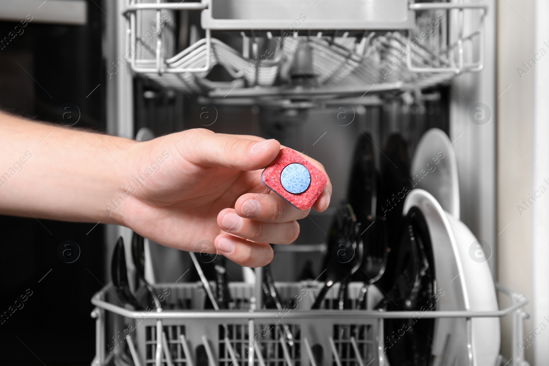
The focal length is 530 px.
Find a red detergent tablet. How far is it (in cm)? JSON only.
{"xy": [294, 179], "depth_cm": 35.1}
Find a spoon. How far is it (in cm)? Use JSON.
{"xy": [341, 251], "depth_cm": 54.7}
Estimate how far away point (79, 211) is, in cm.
46.9
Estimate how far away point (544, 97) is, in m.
0.471
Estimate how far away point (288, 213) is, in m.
0.388
